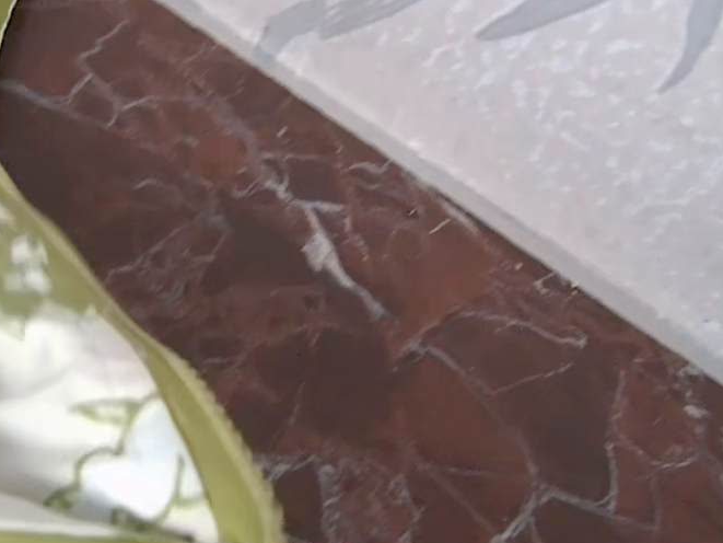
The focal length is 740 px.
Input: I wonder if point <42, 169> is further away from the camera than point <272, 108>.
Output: No
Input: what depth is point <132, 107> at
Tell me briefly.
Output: Close to 46.0 centimeters.
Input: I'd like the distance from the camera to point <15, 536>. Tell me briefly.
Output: Roughly 8.9 centimeters.
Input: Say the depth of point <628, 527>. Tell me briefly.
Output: Approximately 44.3 centimeters.
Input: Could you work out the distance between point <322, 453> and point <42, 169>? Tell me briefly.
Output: About 21.9 centimeters, straight-line.
